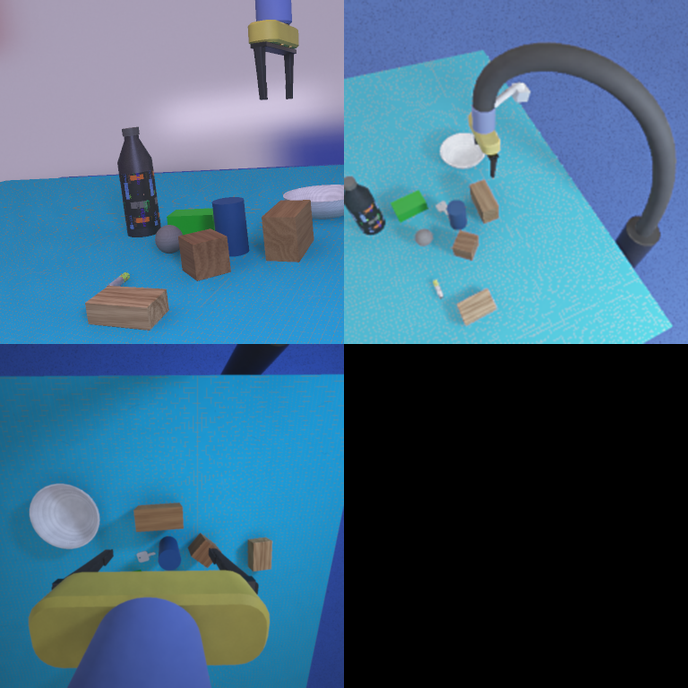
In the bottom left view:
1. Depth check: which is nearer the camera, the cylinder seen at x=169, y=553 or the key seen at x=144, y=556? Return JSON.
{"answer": "cylinder"}
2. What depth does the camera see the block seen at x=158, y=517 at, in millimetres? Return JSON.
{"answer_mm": 310}
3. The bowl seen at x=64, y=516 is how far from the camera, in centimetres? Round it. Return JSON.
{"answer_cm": 35}
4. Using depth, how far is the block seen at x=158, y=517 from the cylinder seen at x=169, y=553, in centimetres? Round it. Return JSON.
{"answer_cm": 7}
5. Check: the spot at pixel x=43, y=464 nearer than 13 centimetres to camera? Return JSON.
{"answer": false}
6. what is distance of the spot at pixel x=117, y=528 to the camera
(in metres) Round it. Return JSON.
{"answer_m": 0.37}
